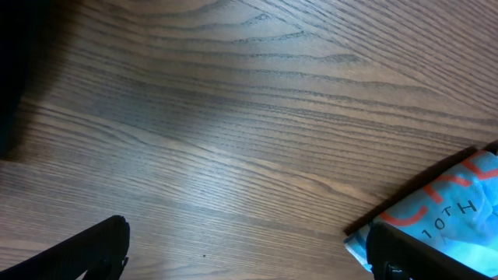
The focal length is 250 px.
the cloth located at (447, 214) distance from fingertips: 0.263 m
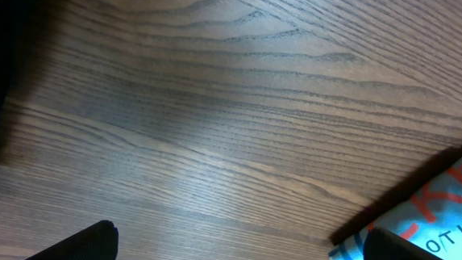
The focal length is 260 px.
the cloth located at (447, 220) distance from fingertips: 0.259 m
